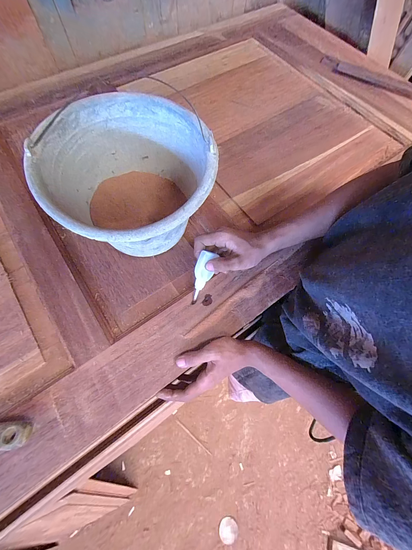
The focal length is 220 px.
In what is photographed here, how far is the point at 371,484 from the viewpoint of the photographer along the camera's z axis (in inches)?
9.14

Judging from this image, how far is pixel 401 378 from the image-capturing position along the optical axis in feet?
0.634

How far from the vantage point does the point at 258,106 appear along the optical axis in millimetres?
597

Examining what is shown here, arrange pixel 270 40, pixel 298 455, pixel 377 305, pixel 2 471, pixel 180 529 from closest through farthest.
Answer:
1. pixel 377 305
2. pixel 2 471
3. pixel 270 40
4. pixel 180 529
5. pixel 298 455

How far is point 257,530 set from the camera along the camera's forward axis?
3.501 ft

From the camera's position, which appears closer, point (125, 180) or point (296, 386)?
point (296, 386)

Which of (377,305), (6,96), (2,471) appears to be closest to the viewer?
(377,305)

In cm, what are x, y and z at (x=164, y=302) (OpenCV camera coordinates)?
(-7.3, 4.9, 39.5)

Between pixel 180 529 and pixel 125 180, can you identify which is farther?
pixel 180 529

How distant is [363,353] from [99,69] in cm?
89.3

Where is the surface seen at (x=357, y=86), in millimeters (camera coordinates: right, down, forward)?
(427, -531, 630)

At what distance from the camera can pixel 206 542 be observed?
102.7cm

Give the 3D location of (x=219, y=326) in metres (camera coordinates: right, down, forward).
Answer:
(0.023, 0.085, 0.369)

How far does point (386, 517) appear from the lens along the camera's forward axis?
21.1cm

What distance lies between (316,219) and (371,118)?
1.596ft

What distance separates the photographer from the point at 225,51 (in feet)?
2.298

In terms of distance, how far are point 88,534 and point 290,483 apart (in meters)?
0.976

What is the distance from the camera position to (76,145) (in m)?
0.351

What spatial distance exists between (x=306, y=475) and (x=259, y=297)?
132.0 centimetres

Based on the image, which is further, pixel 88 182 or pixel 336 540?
pixel 336 540

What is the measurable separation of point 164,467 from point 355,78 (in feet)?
5.635

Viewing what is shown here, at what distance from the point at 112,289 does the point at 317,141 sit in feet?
1.976

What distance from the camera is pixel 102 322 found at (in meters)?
0.371
